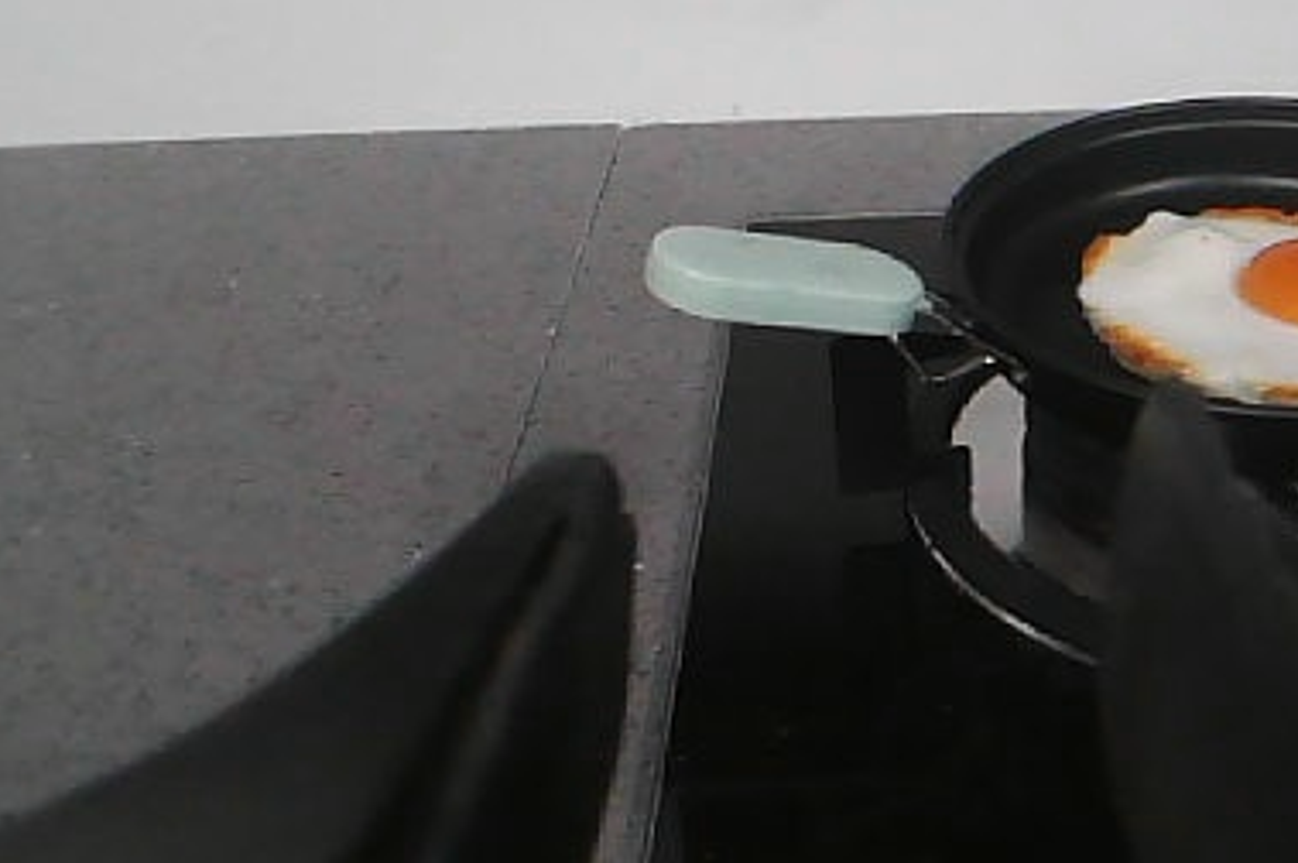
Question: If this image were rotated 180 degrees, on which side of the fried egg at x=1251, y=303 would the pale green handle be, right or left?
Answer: right

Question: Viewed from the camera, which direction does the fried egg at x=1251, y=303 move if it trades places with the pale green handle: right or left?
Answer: left

